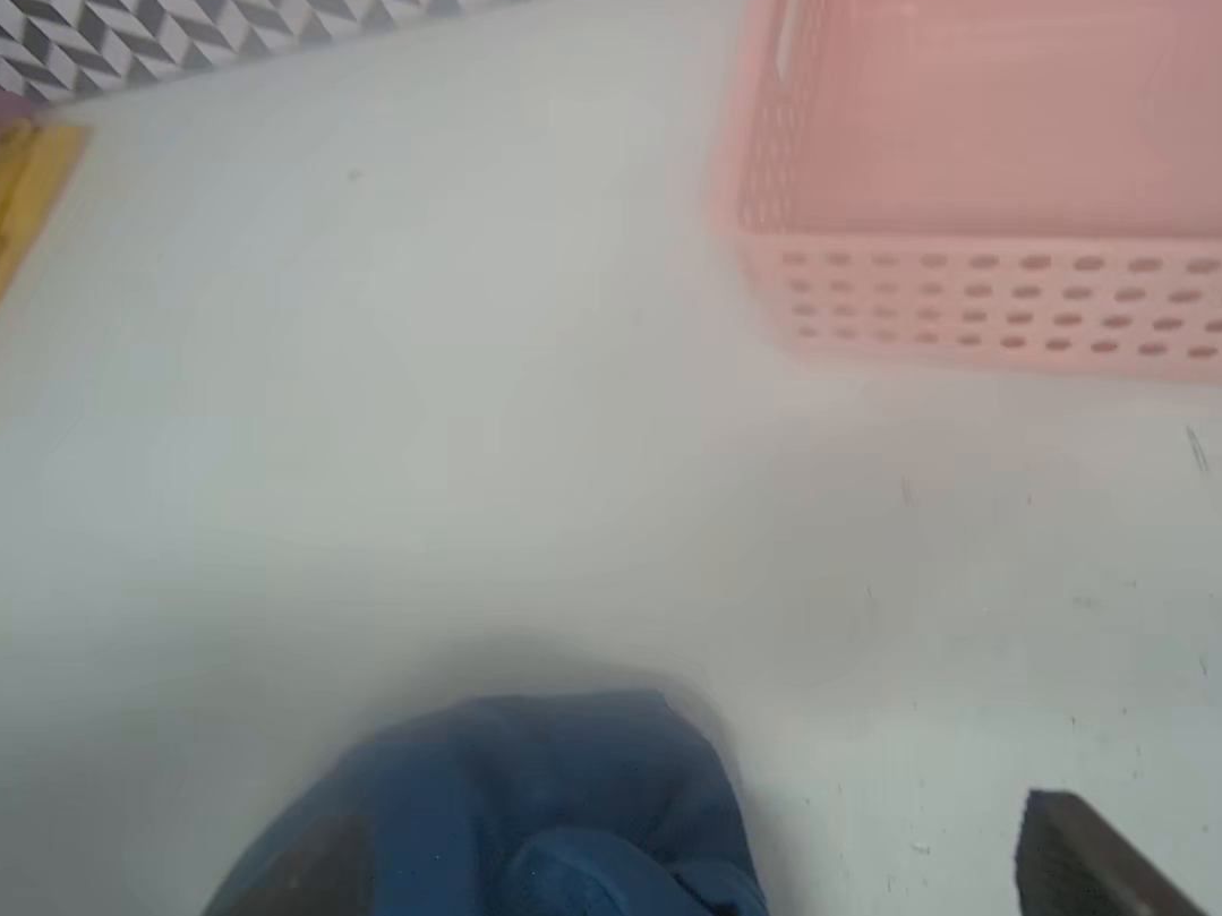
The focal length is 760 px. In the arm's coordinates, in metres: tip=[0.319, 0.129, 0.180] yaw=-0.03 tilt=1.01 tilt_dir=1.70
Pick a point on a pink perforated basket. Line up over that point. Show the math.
Pink perforated basket: pixel (1211, 316)
Where the gripper would land: (752, 846)
Error right in the image ≈ 0.154 m
Error up in the image ≈ 0.135 m
Image right, in the arm's axes = (cos(yaw), sin(yaw)) = (cos(-0.03), sin(-0.03)) = (1.000, -0.030)
Image up, in the arm's axes = (-sin(yaw), cos(yaw)) = (0.030, 1.000)
Move = error right * image right + error up * image up = 0.154 * (1.000, -0.030) + 0.135 * (0.030, 1.000) = (0.158, 0.130) m
Goal = tip + move = (0.319, 0.129) + (0.158, 0.130) = (0.477, 0.259) m
Length of the move = sqrt(0.158^2 + 0.130^2) = 0.205 m
Lined up before the move (within 0.02 m)? 0.205 >= 0.02, so no
